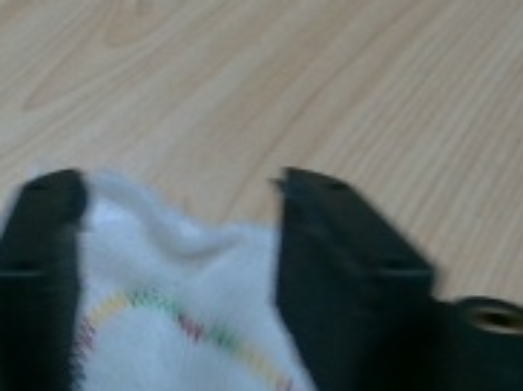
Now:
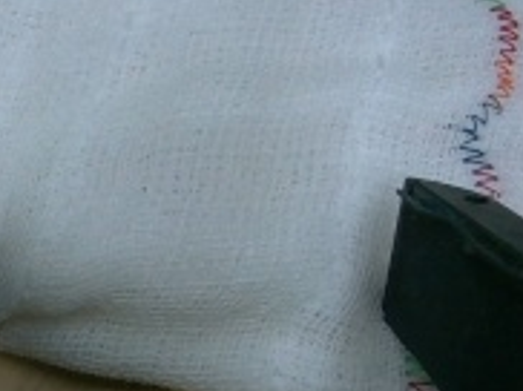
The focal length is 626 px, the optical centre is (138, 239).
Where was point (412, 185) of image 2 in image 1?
on the gripper
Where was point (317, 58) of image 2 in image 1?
out of view
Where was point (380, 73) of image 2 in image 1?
out of view
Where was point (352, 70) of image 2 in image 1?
out of view
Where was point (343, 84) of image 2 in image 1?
out of view
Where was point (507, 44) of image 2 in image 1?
out of view
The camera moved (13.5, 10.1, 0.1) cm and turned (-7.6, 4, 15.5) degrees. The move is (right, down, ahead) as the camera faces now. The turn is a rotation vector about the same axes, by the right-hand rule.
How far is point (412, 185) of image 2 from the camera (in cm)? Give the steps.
Same point in image 1: it moves with the camera, so can't triangulate
Estimated depth ≈ 8.9 cm
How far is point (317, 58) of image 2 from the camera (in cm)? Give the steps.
Same point in image 1: out of view, so can't triangulate
Estimated depth ≈ 11.1 cm
